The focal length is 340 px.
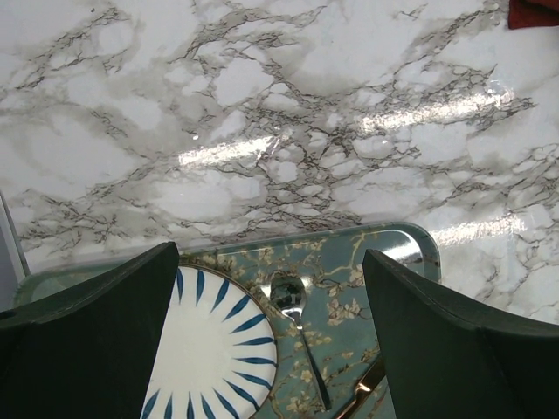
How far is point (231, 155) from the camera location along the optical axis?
345 millimetres

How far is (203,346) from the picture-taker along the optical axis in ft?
1.203

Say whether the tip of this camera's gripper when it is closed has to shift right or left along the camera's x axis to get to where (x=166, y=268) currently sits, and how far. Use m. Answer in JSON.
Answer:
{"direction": "left", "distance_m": 0.040}

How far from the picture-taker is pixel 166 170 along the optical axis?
347mm

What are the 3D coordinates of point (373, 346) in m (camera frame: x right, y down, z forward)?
(0.101, 0.146, 0.376)

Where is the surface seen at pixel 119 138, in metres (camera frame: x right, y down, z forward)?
(-0.163, -0.076, 0.341)

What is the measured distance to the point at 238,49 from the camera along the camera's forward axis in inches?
12.88

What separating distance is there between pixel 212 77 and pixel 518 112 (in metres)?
0.306

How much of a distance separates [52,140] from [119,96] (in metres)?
0.083

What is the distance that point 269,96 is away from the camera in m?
0.335

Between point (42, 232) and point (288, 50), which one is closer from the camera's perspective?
point (288, 50)

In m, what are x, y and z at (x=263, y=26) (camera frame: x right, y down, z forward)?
(-0.018, -0.178, 0.324)

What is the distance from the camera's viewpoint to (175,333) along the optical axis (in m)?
0.364

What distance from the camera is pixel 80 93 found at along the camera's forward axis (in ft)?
1.095

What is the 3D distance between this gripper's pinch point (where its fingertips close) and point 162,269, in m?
0.043

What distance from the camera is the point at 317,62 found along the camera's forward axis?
330 mm

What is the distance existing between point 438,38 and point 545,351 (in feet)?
1.169

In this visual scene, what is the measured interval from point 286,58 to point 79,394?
319mm

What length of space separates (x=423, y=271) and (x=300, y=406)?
8.12 inches

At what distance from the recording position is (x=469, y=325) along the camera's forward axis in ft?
0.223

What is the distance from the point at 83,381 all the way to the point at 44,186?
33.9 cm

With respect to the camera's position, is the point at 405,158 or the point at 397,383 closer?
the point at 397,383

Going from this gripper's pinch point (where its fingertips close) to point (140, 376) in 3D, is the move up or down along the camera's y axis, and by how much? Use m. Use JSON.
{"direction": "down", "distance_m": 0.036}

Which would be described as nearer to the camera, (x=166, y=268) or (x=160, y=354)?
(x=166, y=268)

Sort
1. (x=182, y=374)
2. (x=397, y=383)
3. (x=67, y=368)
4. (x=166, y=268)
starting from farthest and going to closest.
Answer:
1. (x=182, y=374)
2. (x=166, y=268)
3. (x=397, y=383)
4. (x=67, y=368)

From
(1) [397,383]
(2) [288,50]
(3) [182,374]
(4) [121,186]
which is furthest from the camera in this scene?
(3) [182,374]

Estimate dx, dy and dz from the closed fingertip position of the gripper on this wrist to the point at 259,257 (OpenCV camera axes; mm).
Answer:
(-17, 27, 209)
